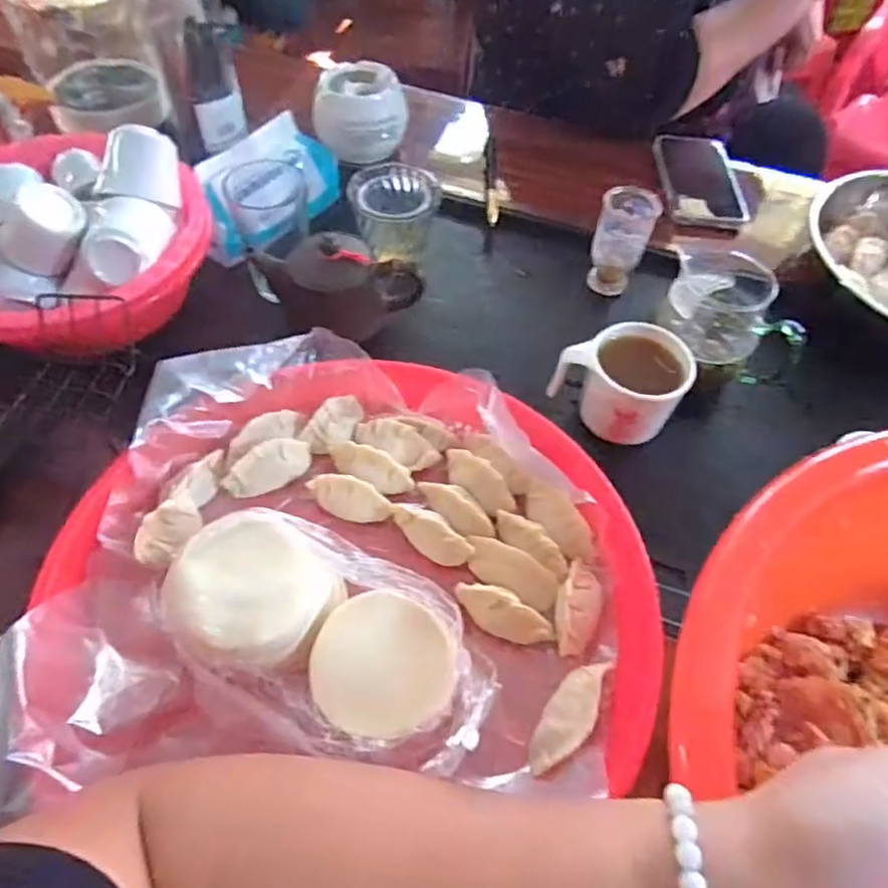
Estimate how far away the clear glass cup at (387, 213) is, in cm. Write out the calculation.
Edge pixels: (393, 161), (393, 260)
Physical size ≈ 9.5 cm
Size in the image = 260 - 161 = 99 px
Focal length ≈ 640 px
Depth = focal length · physical size / size in the image = 640 · 9.5 / 99 = 61.4 cm
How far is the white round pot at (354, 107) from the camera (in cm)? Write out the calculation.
Edge pixels: (359, 60), (359, 166)
Physical size ≈ 11.5 cm
Size in the image = 166 - 60 = 106 px
Depth = focal length · physical size / size in the image = 640 · 11.5 / 106 = 69.4 cm
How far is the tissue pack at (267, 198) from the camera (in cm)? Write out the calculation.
Edge pixels: (212, 243), (337, 165)
Physical size ≈ 14.5 cm
Size in the image = √((337 - 212)² + (243 - 165)²) = 147 px
Depth = focal length · physical size / size in the image = 640 · 14.5 / 147 = 63.1 cm
